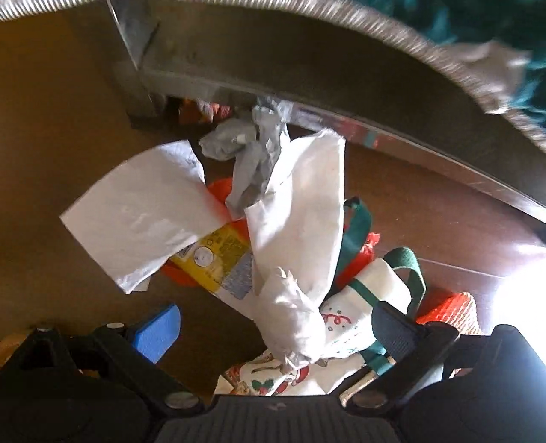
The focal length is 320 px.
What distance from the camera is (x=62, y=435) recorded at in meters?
0.040

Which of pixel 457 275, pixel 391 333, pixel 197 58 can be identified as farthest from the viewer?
pixel 457 275

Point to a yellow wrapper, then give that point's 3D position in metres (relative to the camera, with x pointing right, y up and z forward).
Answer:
[215,261], at (-0.040, -0.028, 0.219)

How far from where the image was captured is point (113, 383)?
0.059 metres

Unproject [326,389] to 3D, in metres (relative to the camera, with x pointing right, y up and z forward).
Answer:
(0.050, -0.160, 0.272)

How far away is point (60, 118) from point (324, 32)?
0.805ft

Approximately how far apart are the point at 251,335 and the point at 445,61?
9.96 inches

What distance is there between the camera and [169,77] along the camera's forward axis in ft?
0.540

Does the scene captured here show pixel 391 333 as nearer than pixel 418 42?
No

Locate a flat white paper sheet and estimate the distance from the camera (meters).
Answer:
(142,218), 0.192 meters

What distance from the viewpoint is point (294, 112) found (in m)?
0.183

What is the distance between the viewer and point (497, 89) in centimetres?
7.8

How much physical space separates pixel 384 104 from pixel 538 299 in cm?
40.8

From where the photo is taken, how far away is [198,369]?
26.1 cm

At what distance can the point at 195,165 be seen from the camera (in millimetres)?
242

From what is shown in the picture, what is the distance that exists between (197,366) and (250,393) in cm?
8.5

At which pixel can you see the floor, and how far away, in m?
(22, 194), 0.236 m

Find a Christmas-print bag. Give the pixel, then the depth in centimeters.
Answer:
(357, 312), 19.5 centimeters

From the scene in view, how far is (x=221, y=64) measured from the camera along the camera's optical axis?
0.164 m

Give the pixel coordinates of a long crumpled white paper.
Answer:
(301, 244)

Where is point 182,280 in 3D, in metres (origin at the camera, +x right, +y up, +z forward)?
(-0.074, -0.048, 0.252)

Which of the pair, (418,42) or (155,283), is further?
(155,283)
